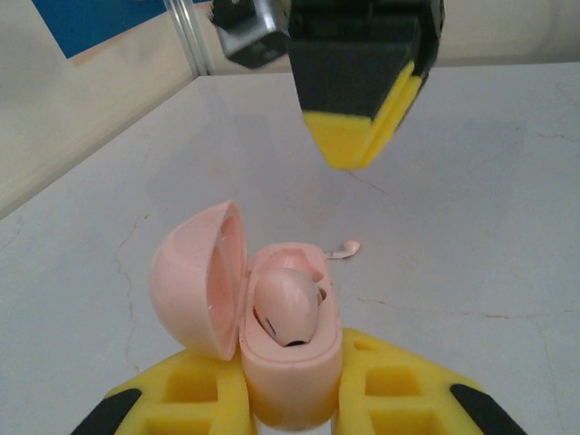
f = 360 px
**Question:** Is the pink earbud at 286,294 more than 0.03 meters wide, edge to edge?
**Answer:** No

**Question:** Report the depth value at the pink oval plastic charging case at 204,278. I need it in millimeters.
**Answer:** 62 millimeters

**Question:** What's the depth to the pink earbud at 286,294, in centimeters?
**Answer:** 6.7 centimeters

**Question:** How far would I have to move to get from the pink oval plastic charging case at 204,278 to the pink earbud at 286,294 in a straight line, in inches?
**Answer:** 0.6 inches

